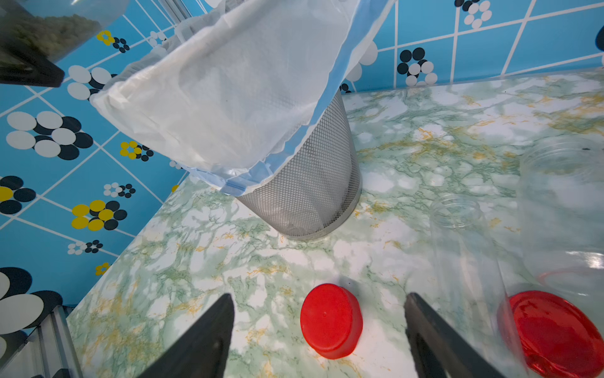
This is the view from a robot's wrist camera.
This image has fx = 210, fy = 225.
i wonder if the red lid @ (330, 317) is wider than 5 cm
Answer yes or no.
yes
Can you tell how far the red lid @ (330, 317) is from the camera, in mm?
236
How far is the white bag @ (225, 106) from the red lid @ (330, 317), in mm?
224
